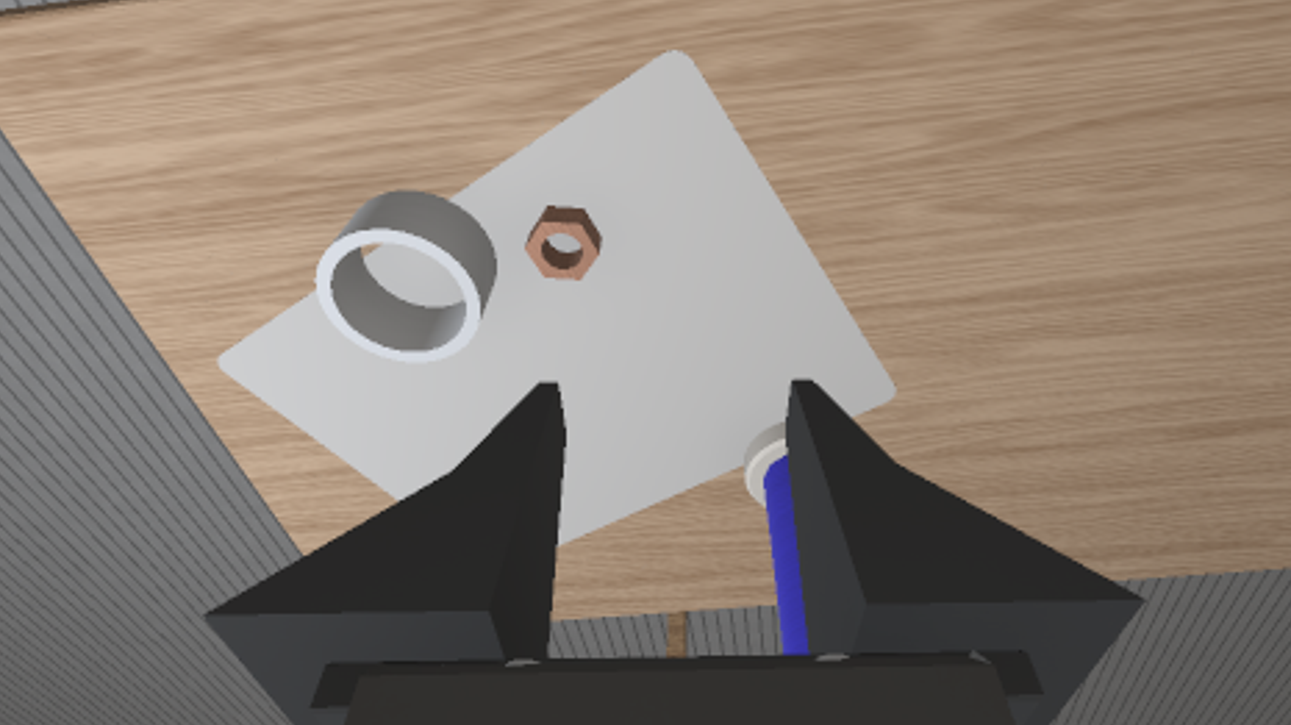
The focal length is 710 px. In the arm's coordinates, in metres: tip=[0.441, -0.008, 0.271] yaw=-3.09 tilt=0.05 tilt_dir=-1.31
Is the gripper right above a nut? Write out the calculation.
Nut: pixel (553, 256)
Spot straight below the gripper: (676, 19)
Offset right in the image ≈ -0.077 m
Offset up in the image ≈ -0.134 m
Image right, in the arm's axes = (cos(yaw), sin(yaw)) = (cos(-3.09), sin(-3.09)) = (-0.999, -0.052)
Image up, in the arm's axes = (-sin(yaw), cos(yaw)) = (0.052, -0.999)
Move = offset right * image right + offset up * image up = -0.077 * (-0.999, -0.052) + (-0.134) * (0.052, -0.999) = (0.070, 0.138) m
Goal = tip + move = (0.441, -0.008) + (0.070, 0.138) = (0.511, 0.130) m
Length of the move = sqrt(0.070^2 + 0.138^2) = 0.155 m
Lined up (within 0.02 m)? 0.155 >= 0.02, so no
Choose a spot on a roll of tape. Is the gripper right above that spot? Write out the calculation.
Roll of tape: pixel (390, 312)
Spot straight below the gripper: (676, 19)
Offset right in the image ≈ -0.184 m
Offset up in the image ≈ -0.170 m
Image right, in the arm's axes = (cos(yaw), sin(yaw)) = (cos(-3.09), sin(-3.09)) = (-0.999, -0.052)
Image up, in the arm's axes = (-sin(yaw), cos(yaw)) = (0.052, -0.999)
Move = offset right * image right + offset up * image up = -0.184 * (-0.999, -0.052) + (-0.170) * (0.052, -0.999) = (0.175, 0.179) m
Goal = tip + move = (0.441, -0.008) + (0.175, 0.179) = (0.616, 0.171) m
Length of the move = sqrt(0.175^2 + 0.179^2) = 0.250 m
Lined up (within 0.02 m)? 0.250 >= 0.02, so no
